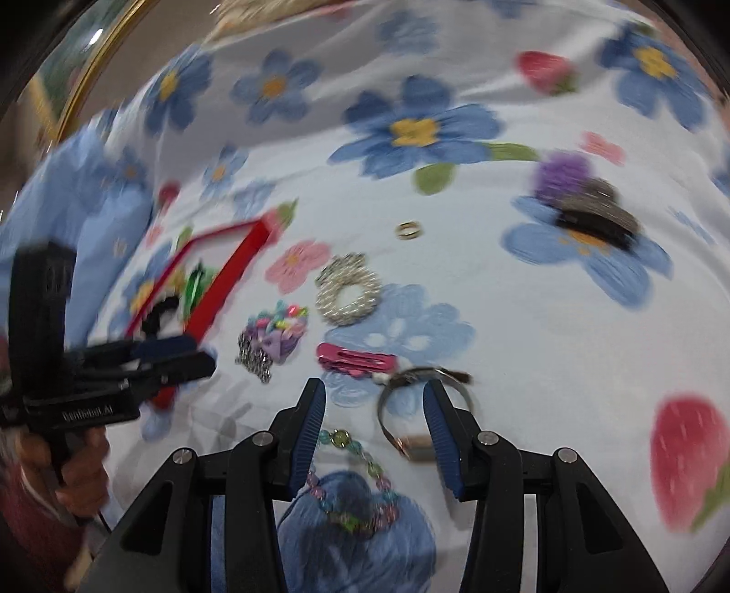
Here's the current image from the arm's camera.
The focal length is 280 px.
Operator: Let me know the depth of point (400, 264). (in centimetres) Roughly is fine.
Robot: 24 cm
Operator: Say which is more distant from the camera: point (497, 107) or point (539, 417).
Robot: point (497, 107)
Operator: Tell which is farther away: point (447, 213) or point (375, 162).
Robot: point (375, 162)
